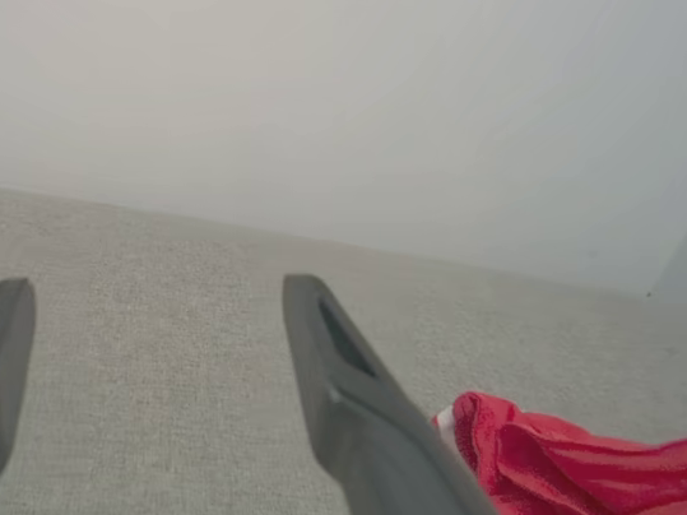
Q1. Who's farther from the camera here, the point at [648, 144] or the point at [467, 445]?
A1. the point at [648, 144]

Q2. What's the depth of the point at [603, 170] in this frame? Say it as you would aloud.
A2. seventy-six centimetres

Q3. Note to self: check how much farther the point at [395, 149] is from the camera than the point at [505, 297]. Say it as you would aloud.
A3. twenty-one centimetres

Q4. Measure how far the point at [395, 149] and the point at [648, 144] are from each other. Say it as you would aloud.
A4. twenty-seven centimetres

